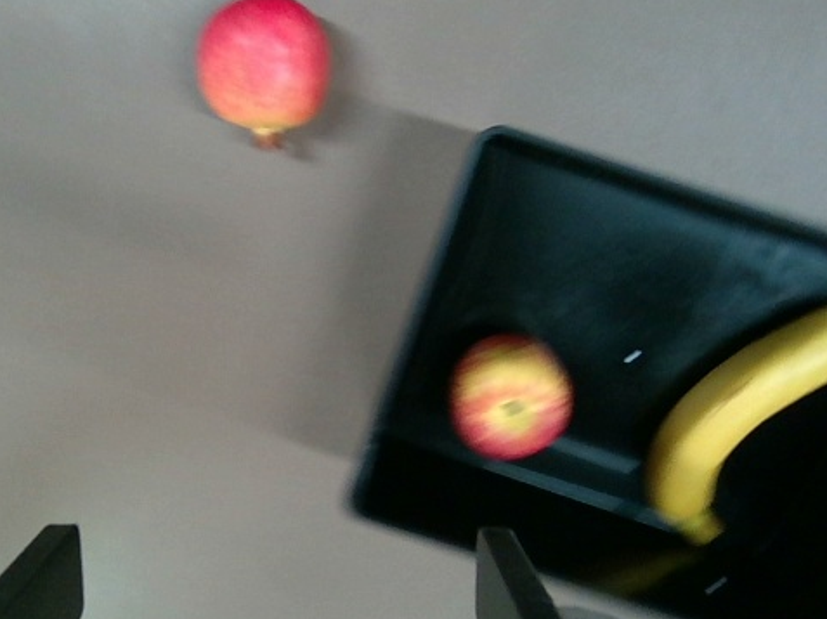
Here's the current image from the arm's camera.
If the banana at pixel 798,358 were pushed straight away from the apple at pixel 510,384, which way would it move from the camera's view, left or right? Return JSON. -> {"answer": "right"}
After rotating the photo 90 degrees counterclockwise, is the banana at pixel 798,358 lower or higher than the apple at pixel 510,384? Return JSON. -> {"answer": "higher"}
